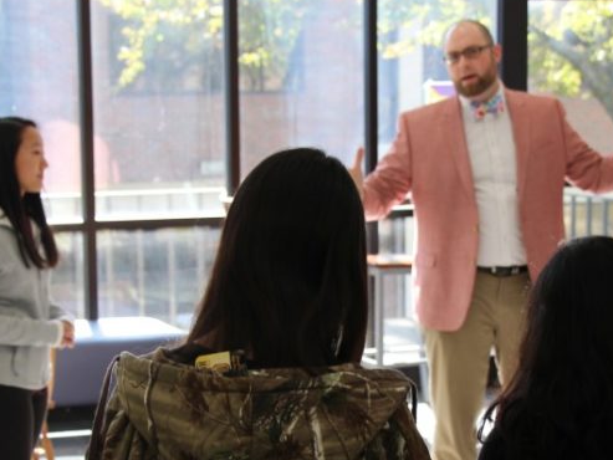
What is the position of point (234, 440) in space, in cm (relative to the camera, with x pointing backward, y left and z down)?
(-182, 10, 28)

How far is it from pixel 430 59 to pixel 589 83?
90 cm

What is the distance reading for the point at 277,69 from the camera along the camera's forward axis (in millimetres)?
7023

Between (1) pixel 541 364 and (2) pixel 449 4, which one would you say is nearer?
(1) pixel 541 364

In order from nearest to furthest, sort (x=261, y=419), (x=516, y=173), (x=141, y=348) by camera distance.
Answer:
(x=261, y=419) → (x=516, y=173) → (x=141, y=348)

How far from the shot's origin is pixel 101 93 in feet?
22.2

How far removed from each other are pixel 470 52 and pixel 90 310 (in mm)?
3042

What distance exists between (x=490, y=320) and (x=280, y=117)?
9.25ft

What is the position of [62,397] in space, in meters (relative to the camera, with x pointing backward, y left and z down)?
(-6.19, 1.10, 0.75)

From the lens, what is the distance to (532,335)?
82.9 inches

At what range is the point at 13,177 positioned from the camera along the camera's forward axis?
3.72m

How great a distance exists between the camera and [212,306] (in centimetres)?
194

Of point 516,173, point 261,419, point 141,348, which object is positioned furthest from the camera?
point 141,348

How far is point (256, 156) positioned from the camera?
23.2 feet

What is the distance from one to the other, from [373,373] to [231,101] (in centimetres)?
511

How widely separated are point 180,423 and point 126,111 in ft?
16.7

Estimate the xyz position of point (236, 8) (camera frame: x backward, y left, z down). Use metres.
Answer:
(-6.86, 0.35, -1.11)

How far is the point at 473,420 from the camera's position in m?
4.55

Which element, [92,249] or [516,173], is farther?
[92,249]

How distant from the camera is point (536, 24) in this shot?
7269mm

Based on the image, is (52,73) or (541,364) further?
(52,73)

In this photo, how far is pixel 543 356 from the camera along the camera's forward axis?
2.07m

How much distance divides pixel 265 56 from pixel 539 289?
499 centimetres
